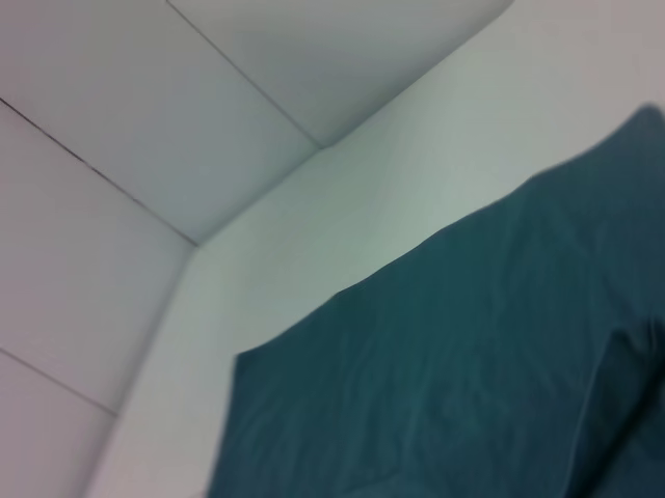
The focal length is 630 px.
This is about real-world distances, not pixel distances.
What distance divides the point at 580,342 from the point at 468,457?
0.102 metres

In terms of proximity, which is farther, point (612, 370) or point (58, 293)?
point (58, 293)

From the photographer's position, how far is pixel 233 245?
108.4 cm

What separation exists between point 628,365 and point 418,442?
0.551 ft

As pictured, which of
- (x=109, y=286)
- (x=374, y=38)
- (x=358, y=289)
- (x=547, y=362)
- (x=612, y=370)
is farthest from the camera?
(x=109, y=286)

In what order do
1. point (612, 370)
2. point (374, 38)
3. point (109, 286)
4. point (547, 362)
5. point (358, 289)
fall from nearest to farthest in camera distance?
1. point (612, 370)
2. point (547, 362)
3. point (358, 289)
4. point (374, 38)
5. point (109, 286)

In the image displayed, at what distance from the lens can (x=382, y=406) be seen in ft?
1.667

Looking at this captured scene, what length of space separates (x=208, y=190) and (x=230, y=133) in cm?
13.9

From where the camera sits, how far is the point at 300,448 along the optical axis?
1.836 feet

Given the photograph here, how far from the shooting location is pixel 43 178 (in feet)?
3.490

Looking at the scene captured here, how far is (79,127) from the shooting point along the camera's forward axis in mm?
1049

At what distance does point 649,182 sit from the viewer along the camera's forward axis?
0.445 m

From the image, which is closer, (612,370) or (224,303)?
(612,370)

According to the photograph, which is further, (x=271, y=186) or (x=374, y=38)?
(x=271, y=186)

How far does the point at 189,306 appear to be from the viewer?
1.062m

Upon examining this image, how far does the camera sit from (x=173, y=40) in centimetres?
91.9

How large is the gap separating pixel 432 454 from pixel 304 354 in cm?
24.7

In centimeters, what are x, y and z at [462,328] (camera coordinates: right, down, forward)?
(9.7, 6.1, 49.2)

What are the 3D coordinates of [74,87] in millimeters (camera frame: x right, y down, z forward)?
(-414, -256, 994)

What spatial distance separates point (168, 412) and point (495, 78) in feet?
1.949

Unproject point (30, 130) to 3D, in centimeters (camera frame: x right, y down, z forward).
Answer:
(-52.0, -20.4, 107.3)

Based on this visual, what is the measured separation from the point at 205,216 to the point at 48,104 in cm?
31.5

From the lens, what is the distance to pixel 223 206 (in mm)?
1149
